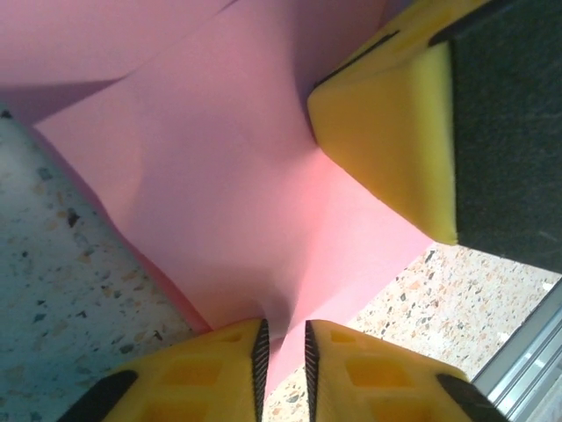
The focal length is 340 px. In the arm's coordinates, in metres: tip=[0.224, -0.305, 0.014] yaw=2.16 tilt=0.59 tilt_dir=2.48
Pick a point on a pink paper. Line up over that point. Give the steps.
Pink paper: pixel (198, 156)
Where the gripper would land: (277, 328)
Gap right in the picture ≈ -0.020 m
Gap up in the picture ≈ 0.049 m
Picture right, in the arm's axes = (cos(yaw), sin(yaw)) = (cos(2.16), sin(2.16)) = (-0.556, 0.831)
Picture up, in the arm's axes = (-sin(yaw), cos(yaw)) = (-0.831, -0.556)
Move = gap right · picture right + gap up · picture up = -0.020 · (-0.556, 0.831) + 0.049 · (-0.831, -0.556) = (-0.030, -0.044) m
Target = tip + move = (0.224, -0.305) + (-0.030, -0.044) = (0.194, -0.349) m
Length of the move = √((-0.030)² + (-0.044)²) = 0.053 m
Lined up before the move (within 0.02 m)? 0.053 ≥ 0.02, so no
